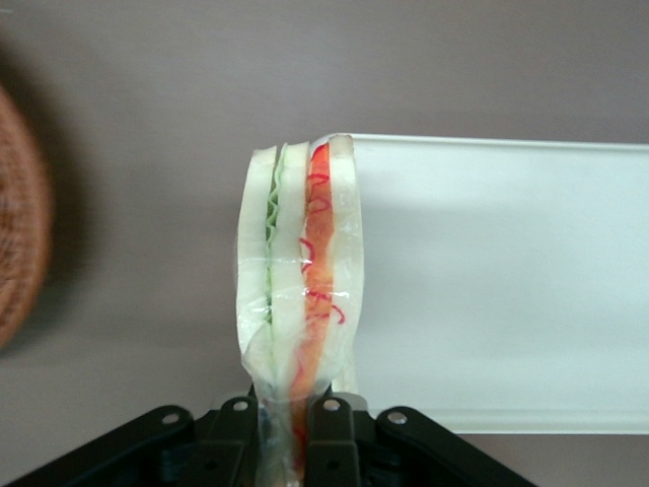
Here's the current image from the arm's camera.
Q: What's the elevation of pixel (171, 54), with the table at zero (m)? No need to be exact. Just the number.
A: 0.00
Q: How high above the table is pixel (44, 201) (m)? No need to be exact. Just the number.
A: 0.06
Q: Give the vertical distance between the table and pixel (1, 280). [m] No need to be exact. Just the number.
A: 0.02
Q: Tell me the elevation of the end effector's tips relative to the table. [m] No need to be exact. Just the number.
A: 0.17
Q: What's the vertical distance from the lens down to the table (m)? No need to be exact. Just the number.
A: 0.31
